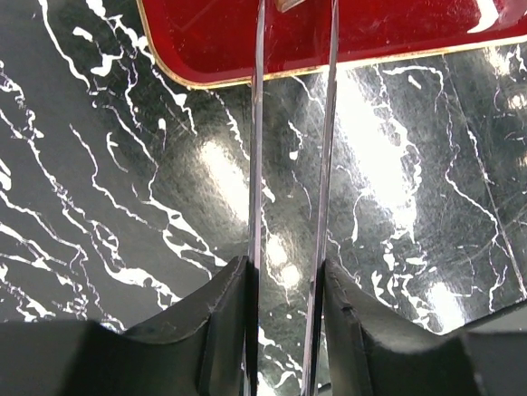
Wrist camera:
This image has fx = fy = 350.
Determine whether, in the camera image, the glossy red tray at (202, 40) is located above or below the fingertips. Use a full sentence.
The glossy red tray at (202, 40) appears above the fingertips in the camera image.
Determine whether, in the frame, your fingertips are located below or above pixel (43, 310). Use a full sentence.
In the frame, the fingertips are above pixel (43, 310).
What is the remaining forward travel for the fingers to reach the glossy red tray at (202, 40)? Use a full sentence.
For the fingertips to be even with the glossy red tray at (202, 40), the arm must advance 14.0 cm.
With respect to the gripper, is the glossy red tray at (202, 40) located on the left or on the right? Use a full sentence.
To line up with the glossy red tray at (202, 40), the gripper must shift left.
